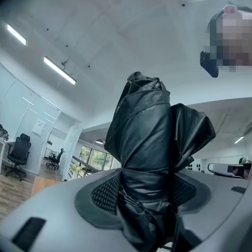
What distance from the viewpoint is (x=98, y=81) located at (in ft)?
6.190

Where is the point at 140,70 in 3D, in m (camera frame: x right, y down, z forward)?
(0.257, -1.108, 1.415)

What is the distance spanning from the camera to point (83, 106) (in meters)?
2.260

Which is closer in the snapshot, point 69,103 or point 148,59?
point 148,59

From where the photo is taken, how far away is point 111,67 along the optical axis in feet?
5.010

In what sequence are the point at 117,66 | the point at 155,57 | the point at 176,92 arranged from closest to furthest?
the point at 176,92, the point at 155,57, the point at 117,66

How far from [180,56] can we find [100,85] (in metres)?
1.872

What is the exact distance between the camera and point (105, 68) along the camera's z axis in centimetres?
156.5

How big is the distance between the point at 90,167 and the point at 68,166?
0.933 meters

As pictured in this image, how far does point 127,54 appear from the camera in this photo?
120.0cm

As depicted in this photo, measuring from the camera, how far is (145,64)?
4.203 feet

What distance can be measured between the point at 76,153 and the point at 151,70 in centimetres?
402.4

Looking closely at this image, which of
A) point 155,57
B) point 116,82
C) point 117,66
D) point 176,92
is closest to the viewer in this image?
point 176,92

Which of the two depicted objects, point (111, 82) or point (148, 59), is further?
point (111, 82)

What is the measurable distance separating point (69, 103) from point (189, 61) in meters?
2.801

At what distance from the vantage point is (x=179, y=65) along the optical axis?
3.369 feet

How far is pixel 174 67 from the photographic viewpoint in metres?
1.090

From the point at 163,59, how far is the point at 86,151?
447.5 centimetres

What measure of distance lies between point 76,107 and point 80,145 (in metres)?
2.081

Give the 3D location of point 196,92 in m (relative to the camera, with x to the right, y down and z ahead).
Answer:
(0.820, -0.422, 0.712)

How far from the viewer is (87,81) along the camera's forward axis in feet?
6.211

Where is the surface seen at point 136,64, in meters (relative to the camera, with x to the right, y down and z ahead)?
(0.159, -1.180, 1.336)

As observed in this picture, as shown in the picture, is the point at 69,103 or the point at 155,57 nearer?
the point at 155,57
